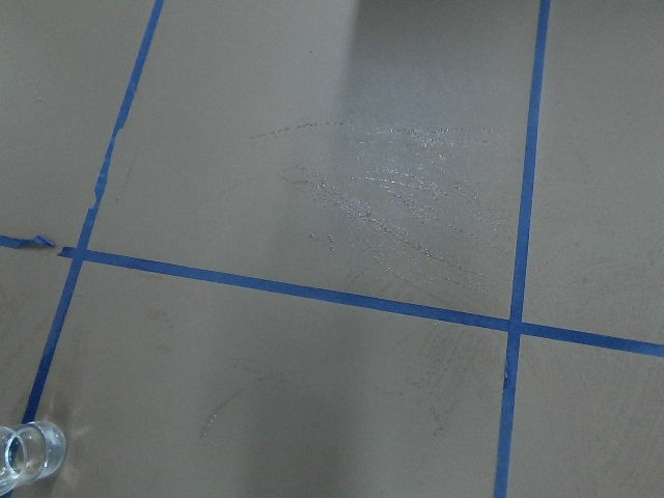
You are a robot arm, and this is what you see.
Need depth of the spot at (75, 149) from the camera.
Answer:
It's about 474 millimetres away.
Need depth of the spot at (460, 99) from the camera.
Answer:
It's about 468 millimetres away.
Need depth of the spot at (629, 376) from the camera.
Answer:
It's about 400 millimetres away.
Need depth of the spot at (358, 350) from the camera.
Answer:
It's about 415 millimetres away.
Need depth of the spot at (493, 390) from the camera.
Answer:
It's about 402 millimetres away.
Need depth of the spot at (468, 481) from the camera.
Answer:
It's about 387 millimetres away.
